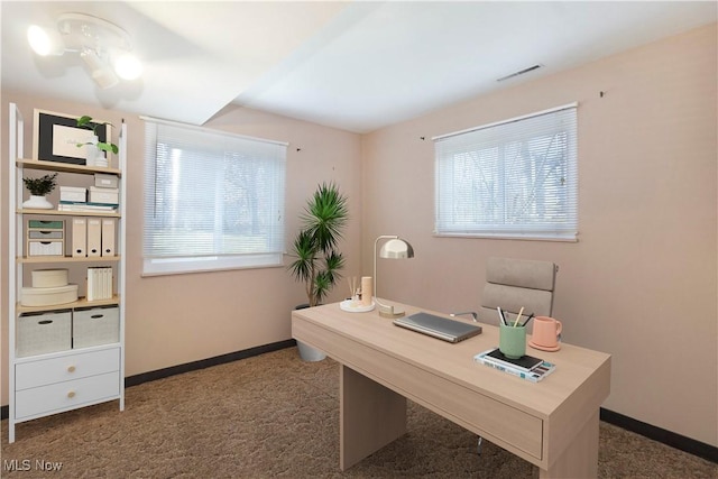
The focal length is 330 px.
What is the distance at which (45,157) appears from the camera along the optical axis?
7.27 ft

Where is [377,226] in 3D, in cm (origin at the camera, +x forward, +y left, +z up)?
(410, -23, 17)

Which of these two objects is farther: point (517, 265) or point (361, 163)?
point (361, 163)

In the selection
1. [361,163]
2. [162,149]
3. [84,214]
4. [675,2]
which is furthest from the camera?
[361,163]

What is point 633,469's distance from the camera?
6.14ft

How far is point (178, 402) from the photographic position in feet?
8.33

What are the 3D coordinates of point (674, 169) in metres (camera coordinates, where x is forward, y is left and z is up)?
(2.04, -1.97, 0.43)

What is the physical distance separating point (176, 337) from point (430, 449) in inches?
92.9

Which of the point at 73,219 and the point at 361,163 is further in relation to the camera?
the point at 361,163

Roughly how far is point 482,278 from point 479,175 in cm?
96

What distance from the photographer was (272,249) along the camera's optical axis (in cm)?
352

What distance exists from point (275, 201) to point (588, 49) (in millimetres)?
2915

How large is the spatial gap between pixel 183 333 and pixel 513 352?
9.39ft

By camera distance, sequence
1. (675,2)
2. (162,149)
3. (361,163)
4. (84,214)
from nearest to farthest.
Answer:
(675,2), (84,214), (162,149), (361,163)

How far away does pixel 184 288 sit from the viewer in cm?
303

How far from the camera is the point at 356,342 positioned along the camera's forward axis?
1604 millimetres

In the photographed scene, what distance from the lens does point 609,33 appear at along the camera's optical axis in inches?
79.3

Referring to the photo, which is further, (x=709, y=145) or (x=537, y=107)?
(x=537, y=107)

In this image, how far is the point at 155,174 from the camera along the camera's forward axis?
284 centimetres

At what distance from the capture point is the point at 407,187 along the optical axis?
371 centimetres

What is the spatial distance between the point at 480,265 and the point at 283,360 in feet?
7.13

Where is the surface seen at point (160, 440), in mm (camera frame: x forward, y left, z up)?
(2086, 1265, -1283)

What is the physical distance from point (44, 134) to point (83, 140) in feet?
0.67
